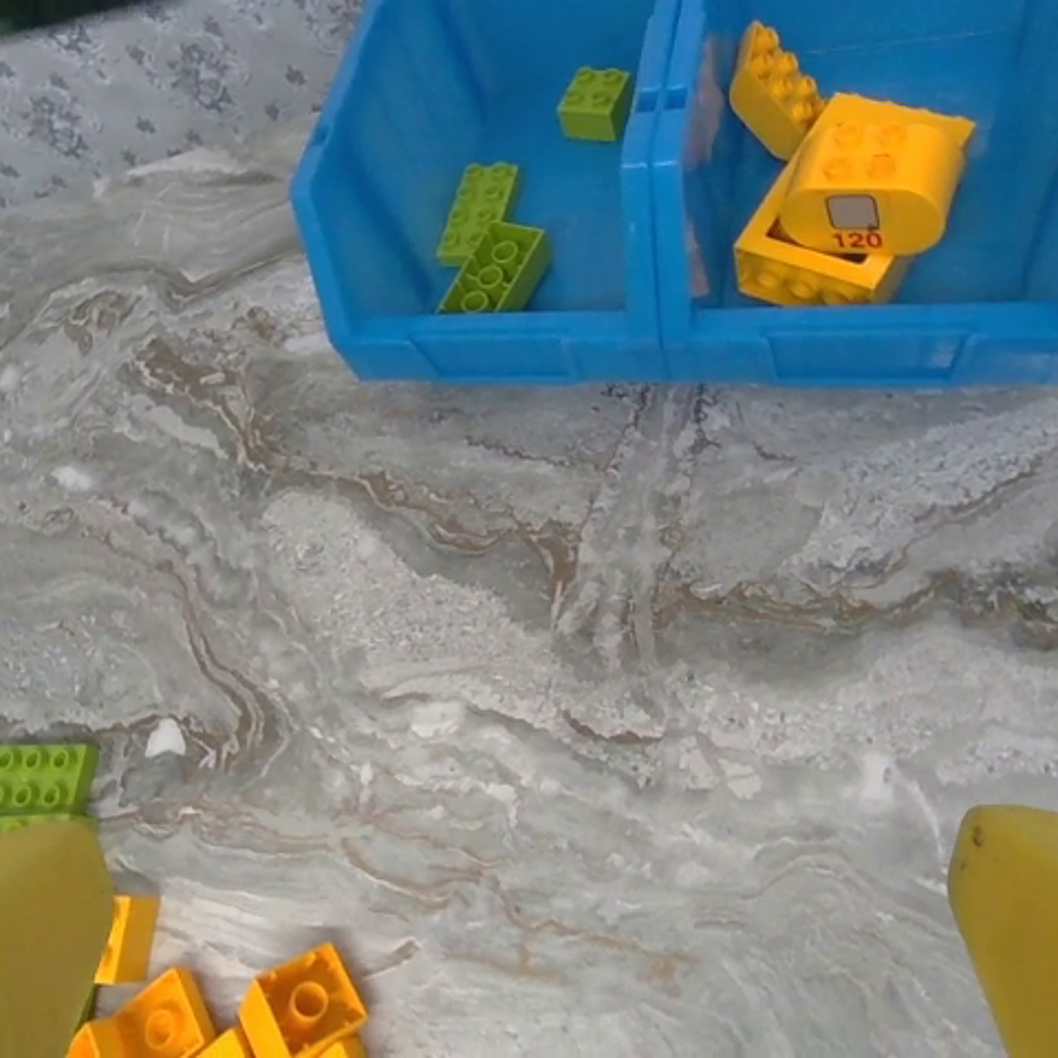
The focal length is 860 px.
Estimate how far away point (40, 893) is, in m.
0.082
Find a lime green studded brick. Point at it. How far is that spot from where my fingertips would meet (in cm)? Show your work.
Where the fingertips would meet: at (530, 856), depth ~ 9.3 cm
Lime green studded brick: at (594, 111), depth ~ 45.8 cm
Forward = object depth - fingertip depth = 45.8 - 9.3 = 36.5 cm
Right of the fingertips ~ 3.8 cm
Down from the fingertips ~ -25.9 cm
Distance = sqrt(forward**2 + right**2 + down**2) = sqrt(36.5**2 + 3.8**2 + (-25.9)**2) = 44.9 cm
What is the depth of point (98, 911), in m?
0.092
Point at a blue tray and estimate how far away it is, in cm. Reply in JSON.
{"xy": [446, 87], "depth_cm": 46.2}
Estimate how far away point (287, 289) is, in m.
0.500
